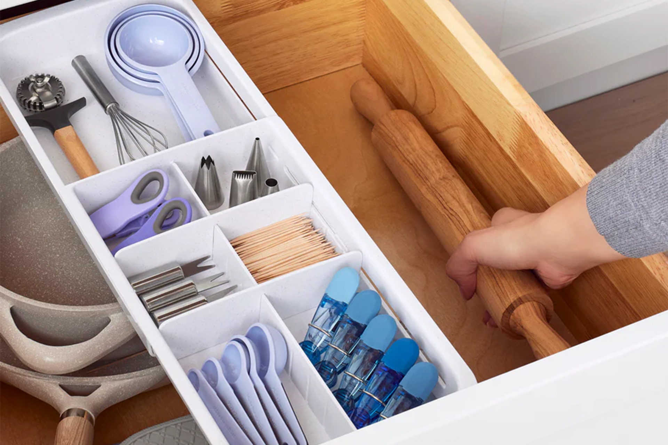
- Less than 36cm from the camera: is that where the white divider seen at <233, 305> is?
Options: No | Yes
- No
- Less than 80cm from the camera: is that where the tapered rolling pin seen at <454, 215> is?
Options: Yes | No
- No
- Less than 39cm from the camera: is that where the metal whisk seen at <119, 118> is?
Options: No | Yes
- No
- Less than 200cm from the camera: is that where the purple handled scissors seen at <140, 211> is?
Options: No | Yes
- Yes
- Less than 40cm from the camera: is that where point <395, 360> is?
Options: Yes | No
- No
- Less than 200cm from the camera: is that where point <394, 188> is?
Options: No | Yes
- Yes
